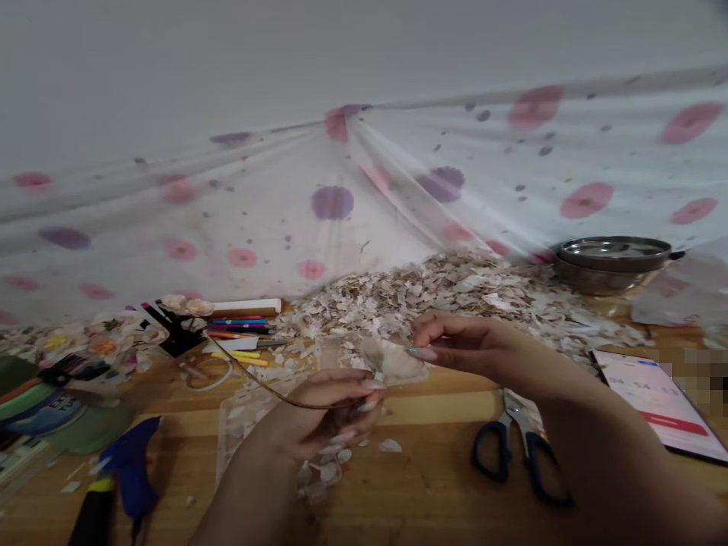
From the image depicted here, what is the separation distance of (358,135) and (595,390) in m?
0.515

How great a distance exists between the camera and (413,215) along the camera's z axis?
53.5 centimetres

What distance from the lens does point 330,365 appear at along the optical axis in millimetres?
445

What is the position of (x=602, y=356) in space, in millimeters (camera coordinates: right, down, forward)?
(379, 180, 440)

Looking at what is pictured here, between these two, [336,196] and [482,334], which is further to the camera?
[336,196]

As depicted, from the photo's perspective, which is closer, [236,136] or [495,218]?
[236,136]

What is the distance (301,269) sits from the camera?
602 mm

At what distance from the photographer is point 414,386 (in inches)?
15.82

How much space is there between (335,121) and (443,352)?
486mm

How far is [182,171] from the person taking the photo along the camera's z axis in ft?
1.358

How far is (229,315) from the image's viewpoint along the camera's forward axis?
0.594m

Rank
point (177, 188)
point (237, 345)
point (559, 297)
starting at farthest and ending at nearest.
point (559, 297)
point (237, 345)
point (177, 188)

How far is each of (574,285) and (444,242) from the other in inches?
12.68

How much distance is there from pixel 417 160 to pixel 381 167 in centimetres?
6.7

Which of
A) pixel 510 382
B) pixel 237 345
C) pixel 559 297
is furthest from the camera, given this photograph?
pixel 559 297

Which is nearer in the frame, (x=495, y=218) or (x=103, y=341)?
(x=103, y=341)

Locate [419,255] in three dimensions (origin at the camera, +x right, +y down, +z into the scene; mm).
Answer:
(132, -57, 617)

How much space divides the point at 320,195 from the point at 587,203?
569 millimetres

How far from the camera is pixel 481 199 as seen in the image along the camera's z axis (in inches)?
21.51

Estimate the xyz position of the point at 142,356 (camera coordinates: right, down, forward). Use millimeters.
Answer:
(-390, 195, 366)

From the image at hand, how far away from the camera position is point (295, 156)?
0.433 m

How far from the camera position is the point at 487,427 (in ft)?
1.105

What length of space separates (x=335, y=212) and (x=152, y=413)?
0.621 meters
